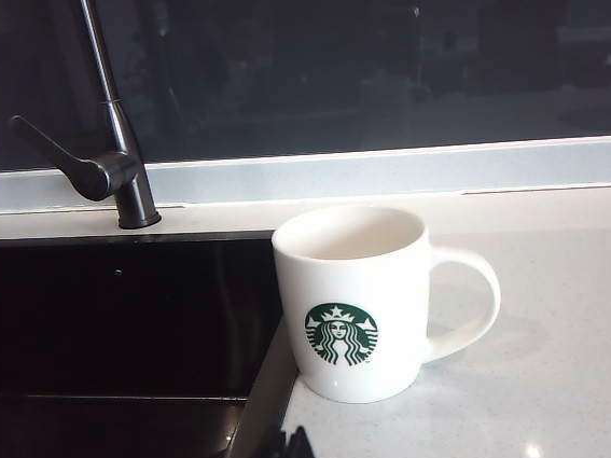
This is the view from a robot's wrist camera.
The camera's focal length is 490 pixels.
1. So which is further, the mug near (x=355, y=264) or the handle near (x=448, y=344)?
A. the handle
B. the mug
A
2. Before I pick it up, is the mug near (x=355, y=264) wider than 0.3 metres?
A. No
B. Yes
A
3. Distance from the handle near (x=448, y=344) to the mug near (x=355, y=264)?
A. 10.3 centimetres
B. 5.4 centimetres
A
